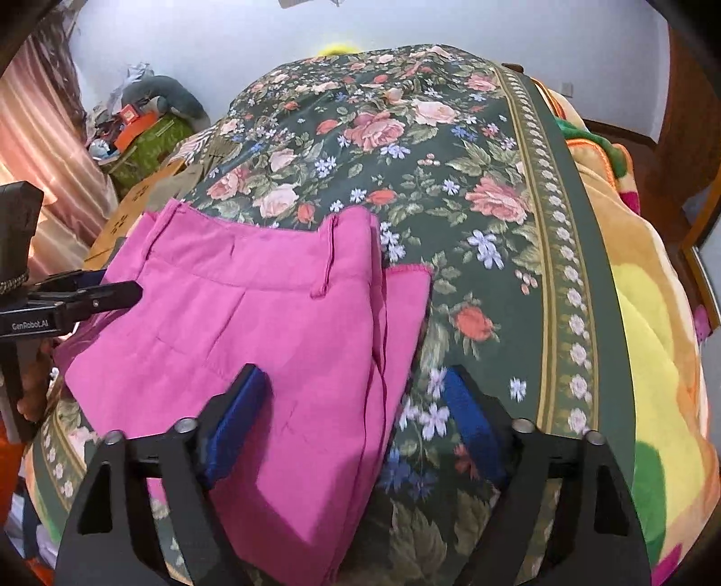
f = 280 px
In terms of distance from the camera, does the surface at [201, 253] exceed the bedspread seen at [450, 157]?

no

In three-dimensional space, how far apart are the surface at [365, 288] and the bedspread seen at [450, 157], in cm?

My estimate is 16.2 centimeters.

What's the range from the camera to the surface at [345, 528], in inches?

I'd estimate 3.1 inches.

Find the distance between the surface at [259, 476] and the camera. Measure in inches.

About 3.3 inches.

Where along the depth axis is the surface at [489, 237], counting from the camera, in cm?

15.6 centimeters or so.

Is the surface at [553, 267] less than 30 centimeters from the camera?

yes

